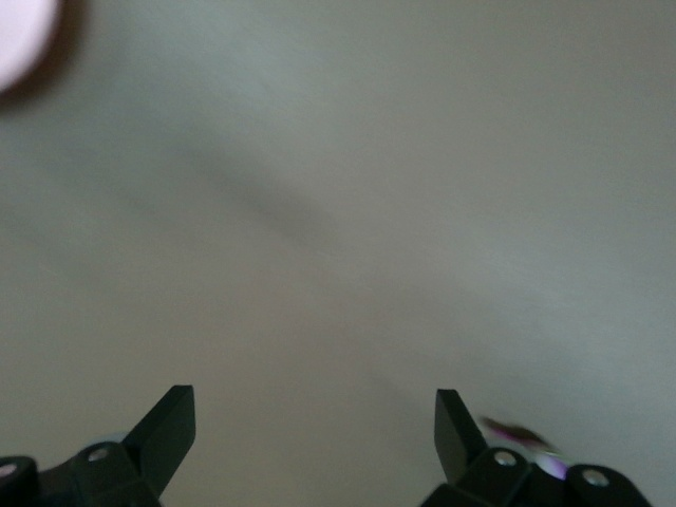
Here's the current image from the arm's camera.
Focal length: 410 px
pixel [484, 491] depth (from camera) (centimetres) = 9.1
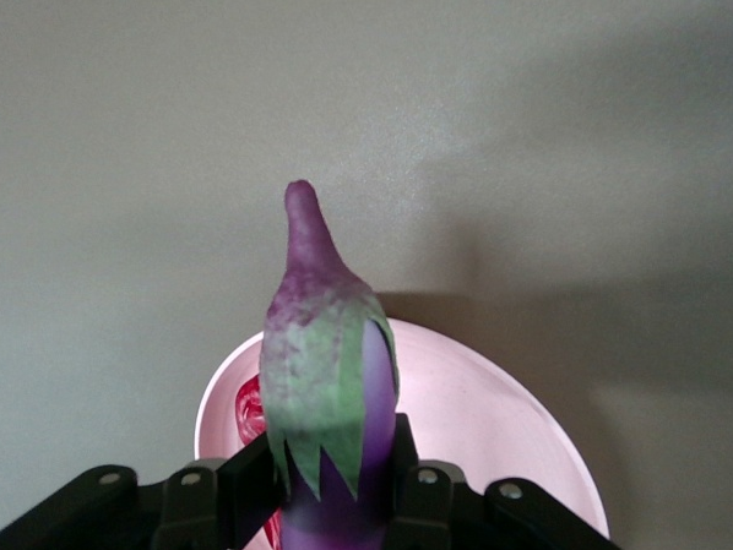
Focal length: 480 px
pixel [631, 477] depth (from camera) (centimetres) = 19.4
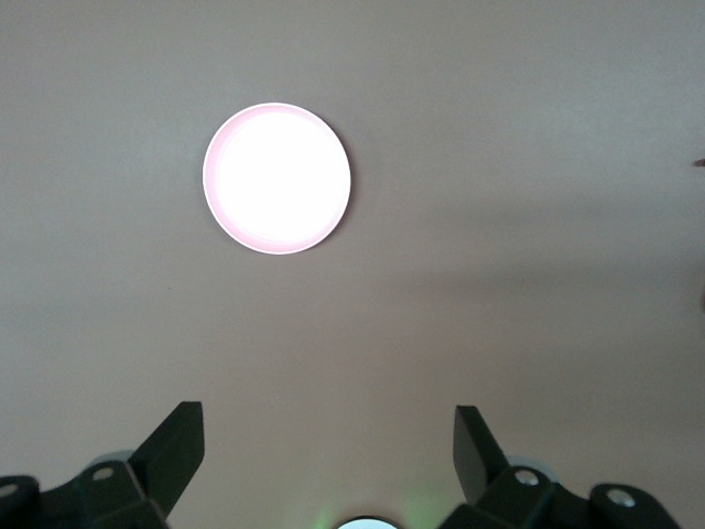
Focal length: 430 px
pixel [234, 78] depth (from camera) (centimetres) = 56.3
